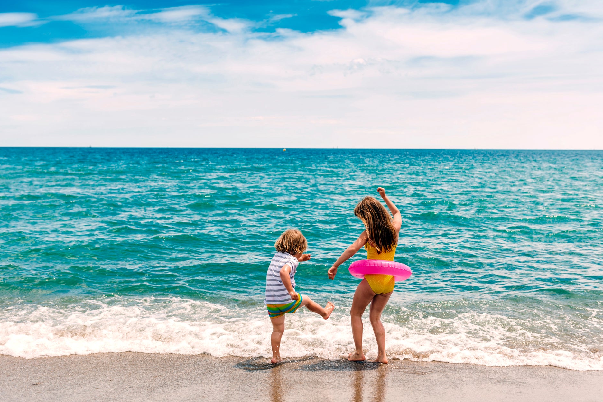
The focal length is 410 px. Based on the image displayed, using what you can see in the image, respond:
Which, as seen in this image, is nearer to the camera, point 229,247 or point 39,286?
point 39,286

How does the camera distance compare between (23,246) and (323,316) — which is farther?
(23,246)

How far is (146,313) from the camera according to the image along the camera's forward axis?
22.9ft

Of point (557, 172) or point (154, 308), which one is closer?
point (154, 308)

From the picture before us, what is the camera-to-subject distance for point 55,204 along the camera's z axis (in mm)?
19436

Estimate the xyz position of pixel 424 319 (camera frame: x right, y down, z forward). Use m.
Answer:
(2.01, 1.93, 6.75)

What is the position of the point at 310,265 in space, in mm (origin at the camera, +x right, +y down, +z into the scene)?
(206, 1564, 10021)

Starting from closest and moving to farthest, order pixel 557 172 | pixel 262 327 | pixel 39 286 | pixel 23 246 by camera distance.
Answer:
pixel 262 327, pixel 39 286, pixel 23 246, pixel 557 172

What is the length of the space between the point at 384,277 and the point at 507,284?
5135 mm

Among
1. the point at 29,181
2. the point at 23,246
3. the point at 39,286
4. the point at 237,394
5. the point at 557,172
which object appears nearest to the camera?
the point at 237,394

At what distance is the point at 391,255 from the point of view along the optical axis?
487 centimetres

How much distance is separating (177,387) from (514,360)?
4.06 m

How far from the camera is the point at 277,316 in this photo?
16.3ft

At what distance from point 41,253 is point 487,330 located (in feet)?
35.3

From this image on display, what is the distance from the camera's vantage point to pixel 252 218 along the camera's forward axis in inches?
656

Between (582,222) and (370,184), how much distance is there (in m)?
17.6

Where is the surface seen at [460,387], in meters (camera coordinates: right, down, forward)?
(1.71, 2.00, 4.47)

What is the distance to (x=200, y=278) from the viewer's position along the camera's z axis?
908 centimetres

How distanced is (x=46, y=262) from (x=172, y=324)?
5.66m

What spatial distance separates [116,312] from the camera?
23.0ft

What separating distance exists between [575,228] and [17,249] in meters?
17.8

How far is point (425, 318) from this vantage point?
681 cm

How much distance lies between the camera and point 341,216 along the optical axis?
17.4 m
